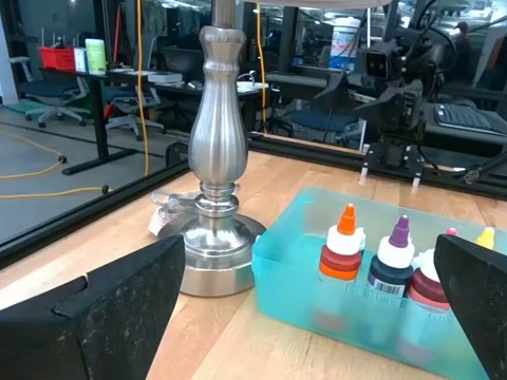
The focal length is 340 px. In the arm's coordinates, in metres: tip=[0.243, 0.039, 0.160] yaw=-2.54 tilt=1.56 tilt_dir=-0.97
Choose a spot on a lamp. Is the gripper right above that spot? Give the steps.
Lamp: pixel (220, 158)
Where the gripper would land: below the picture
Error right in the picture ≈ -0.063 m
Error up in the picture ≈ 0.216 m
Picture right, in the arm's axes = (cos(yaw), sin(yaw)) = (cos(-2.54), sin(-2.54)) = (-0.824, -0.566)
Picture up, in the arm's axes = (-sin(yaw), cos(yaw)) = (0.566, -0.824)
Move = error right · picture right + error up · picture up = -0.063 · (-0.824, -0.566) + 0.216 · (0.566, -0.824) = (0.174, -0.142) m
Target = tip + move = (0.243, 0.039) + (0.174, -0.142) = (0.417, -0.103) m
Length of the move = √(0.174² + (-0.142)²) = 0.225 m
Lined up (within 0.02 m)? 0.225 ≥ 0.02, so no
